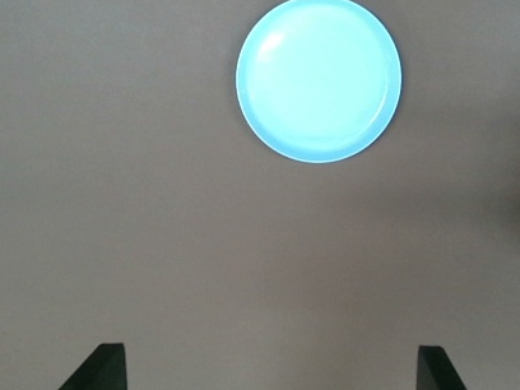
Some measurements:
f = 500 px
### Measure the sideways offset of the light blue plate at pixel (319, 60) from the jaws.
Right: 2.9 cm

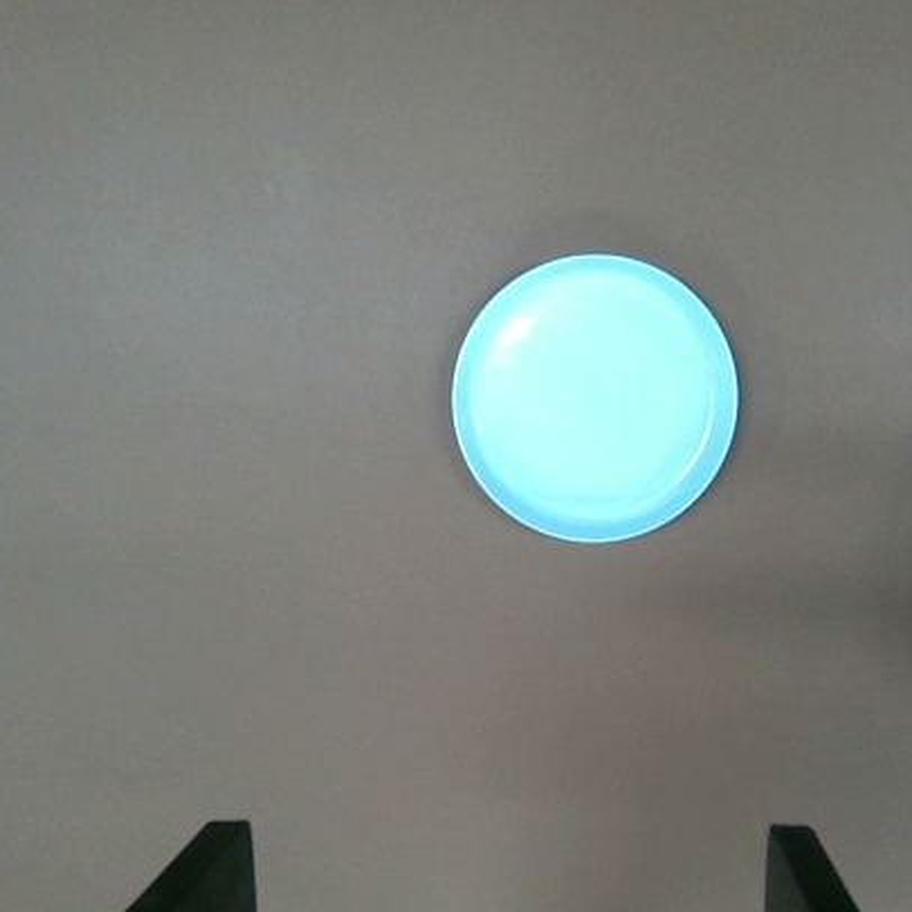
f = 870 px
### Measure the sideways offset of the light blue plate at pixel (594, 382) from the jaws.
Right: 2.9 cm

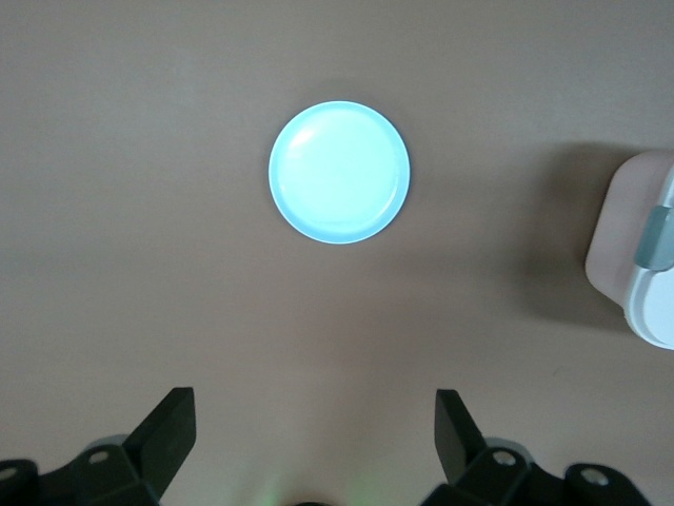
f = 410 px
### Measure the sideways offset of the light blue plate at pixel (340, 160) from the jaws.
Right: 1.0 cm

